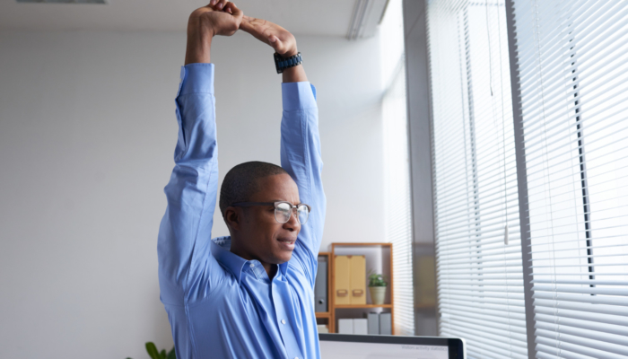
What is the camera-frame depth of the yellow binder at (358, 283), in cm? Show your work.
Opposite edges: (357, 255), (358, 304)
Physical size across the line of sight ≈ 35.4 cm
Size in pixels = √((358 - 357)² + (304 - 255)²) = 49 px
Focal length ≈ 460 px
Distance from the camera = focal length × physical size / size in pixels = 460 × 35.4 / 49 = 332.3 cm
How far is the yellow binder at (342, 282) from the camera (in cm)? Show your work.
Opposite edges: (341, 255), (342, 304)
Physical size across the line of sight ≈ 35.4 cm
Size in pixels = √((342 - 341)² + (304 - 255)²) = 49 px
Distance from the camera = focal length × physical size / size in pixels = 460 × 35.4 / 49 = 332.3 cm
